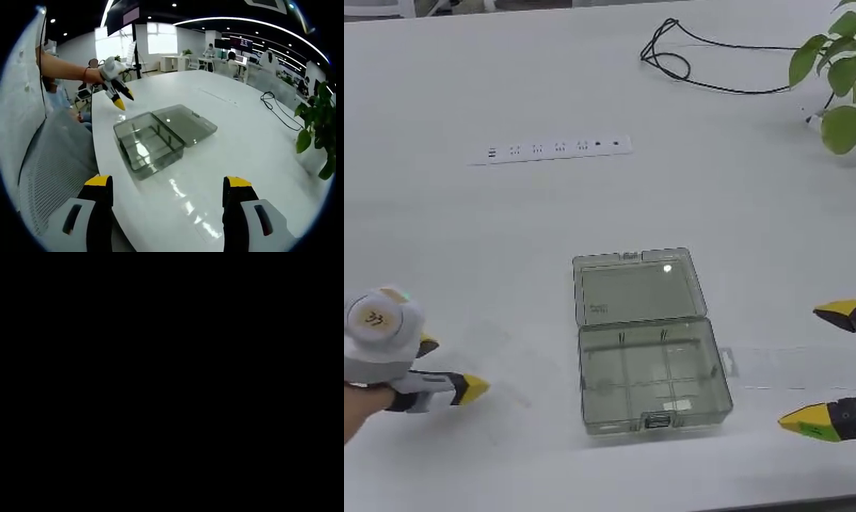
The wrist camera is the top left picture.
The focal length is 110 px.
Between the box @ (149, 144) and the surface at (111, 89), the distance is 23.9cm.
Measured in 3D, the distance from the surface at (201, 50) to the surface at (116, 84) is 660.0cm.
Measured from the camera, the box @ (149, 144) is 27.8cm away.
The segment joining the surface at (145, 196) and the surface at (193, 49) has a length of 647.5cm.
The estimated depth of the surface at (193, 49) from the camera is 475.4cm.
